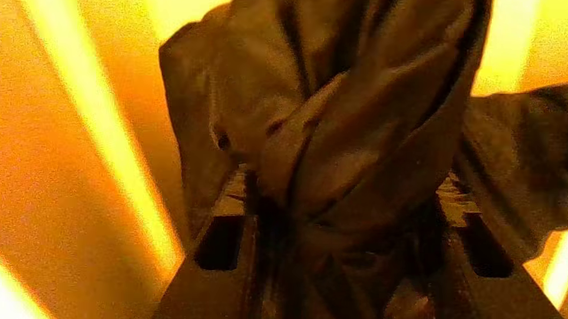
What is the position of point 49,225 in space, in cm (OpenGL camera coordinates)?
(-7.7, -2.2, -12.7)

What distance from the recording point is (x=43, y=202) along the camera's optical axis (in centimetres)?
12.7

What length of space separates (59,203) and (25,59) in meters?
0.049

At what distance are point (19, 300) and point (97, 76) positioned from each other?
8.5cm

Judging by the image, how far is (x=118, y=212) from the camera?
0.556 feet

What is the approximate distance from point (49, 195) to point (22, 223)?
0.051 ft

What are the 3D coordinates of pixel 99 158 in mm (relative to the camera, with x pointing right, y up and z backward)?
(-77, 0, -162)

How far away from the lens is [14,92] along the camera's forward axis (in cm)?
12.3

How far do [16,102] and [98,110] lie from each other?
0.037 metres

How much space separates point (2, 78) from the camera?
11.9cm

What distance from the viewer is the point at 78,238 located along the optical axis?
14.1 centimetres

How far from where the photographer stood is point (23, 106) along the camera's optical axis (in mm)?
125

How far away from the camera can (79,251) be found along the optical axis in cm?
14.0

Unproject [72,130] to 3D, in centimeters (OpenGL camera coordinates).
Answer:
(-7.9, 1.1, -14.7)

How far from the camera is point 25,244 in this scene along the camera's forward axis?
0.116 metres

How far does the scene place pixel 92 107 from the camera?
158mm

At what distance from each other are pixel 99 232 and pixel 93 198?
0.014 meters

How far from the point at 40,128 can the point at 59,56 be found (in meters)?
0.030
